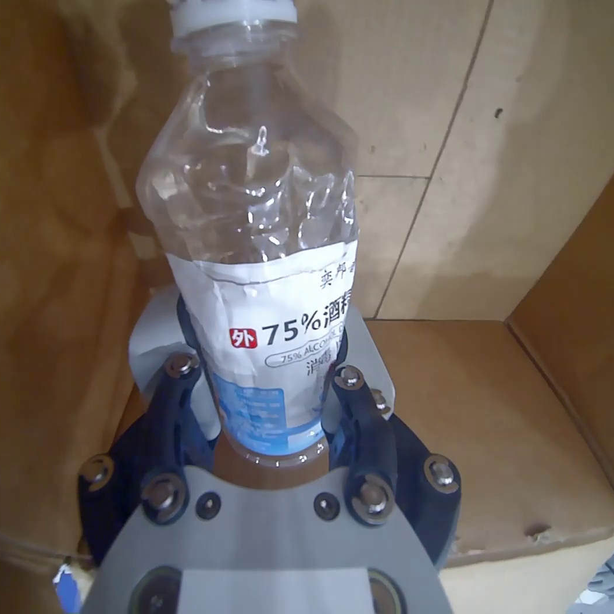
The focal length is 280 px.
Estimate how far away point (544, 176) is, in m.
0.171
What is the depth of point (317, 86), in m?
0.127
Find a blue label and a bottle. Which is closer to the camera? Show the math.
Blue label: pixel (255, 412), depth ≈ 10.1 cm
Bottle: pixel (245, 182), depth ≈ 6.2 cm
Compare the depths: 6.2 < 10.1
Closer to the camera: bottle
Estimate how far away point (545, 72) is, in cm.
13.2
